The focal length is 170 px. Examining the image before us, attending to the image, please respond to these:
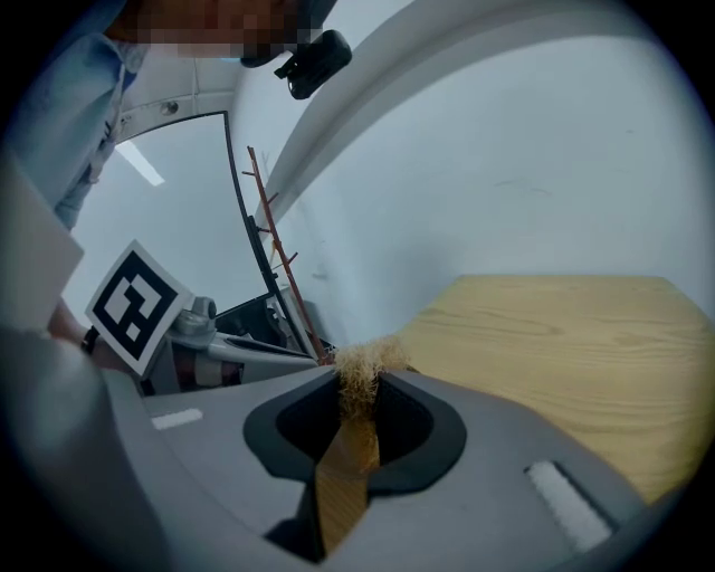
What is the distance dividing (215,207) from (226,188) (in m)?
0.086

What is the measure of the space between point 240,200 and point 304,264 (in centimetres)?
75.0

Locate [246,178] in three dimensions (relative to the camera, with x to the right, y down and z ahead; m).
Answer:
(-0.997, -0.910, 1.172)

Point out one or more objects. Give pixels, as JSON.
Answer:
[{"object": "table", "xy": [560, 334]}, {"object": "sponge", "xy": [361, 362]}]

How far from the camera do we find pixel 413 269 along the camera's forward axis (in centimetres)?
59.2

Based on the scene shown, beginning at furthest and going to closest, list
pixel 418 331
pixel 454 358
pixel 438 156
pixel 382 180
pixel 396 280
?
pixel 396 280
pixel 382 180
pixel 438 156
pixel 418 331
pixel 454 358

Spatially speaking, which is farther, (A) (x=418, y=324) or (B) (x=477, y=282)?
(B) (x=477, y=282)

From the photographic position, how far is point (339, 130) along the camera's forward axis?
549mm

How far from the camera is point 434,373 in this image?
19.6 centimetres

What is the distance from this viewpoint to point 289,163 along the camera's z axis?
0.765 meters

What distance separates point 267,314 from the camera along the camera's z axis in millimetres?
975

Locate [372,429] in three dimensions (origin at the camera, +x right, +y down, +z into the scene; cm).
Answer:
(0.8, 9.5, 8.8)

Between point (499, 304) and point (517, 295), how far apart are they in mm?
56

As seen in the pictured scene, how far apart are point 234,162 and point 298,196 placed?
1.566 feet

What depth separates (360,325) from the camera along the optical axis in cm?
101.3

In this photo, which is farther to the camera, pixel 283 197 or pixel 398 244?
pixel 283 197

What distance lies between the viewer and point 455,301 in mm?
351

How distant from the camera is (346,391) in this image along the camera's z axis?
0.092 metres
